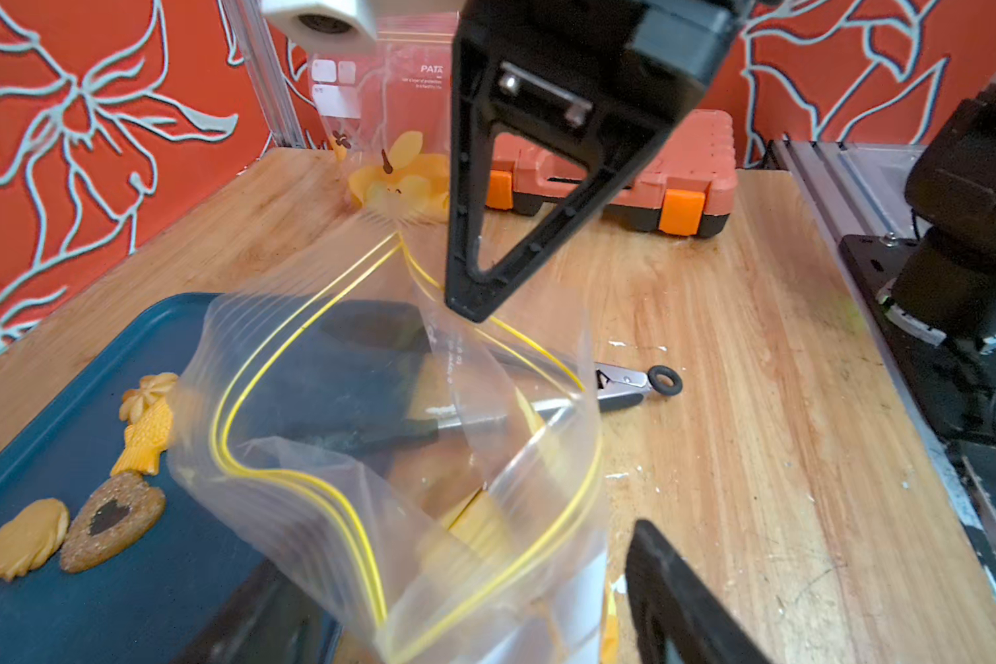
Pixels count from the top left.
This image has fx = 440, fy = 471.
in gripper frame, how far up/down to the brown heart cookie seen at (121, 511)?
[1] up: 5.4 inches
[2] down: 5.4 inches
[2] down: 5.4 inches
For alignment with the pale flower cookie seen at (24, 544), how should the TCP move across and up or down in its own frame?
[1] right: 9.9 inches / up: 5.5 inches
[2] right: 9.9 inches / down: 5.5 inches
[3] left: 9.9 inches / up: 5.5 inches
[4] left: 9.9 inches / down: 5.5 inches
[4] left: 9.9 inches / down: 5.5 inches
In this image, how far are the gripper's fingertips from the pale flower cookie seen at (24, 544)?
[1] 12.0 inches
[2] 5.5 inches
[1] 12.0 inches
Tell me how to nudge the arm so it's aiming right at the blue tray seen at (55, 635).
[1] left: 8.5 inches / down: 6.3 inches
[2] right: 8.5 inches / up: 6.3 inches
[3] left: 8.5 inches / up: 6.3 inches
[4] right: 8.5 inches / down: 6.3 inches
[1] left: 8.5 inches / down: 6.3 inches
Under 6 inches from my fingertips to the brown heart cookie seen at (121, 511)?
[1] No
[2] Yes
[1] No
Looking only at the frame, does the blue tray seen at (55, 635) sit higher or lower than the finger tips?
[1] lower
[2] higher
[1] lower
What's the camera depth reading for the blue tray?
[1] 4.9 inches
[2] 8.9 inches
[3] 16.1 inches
[2] 8.9 inches
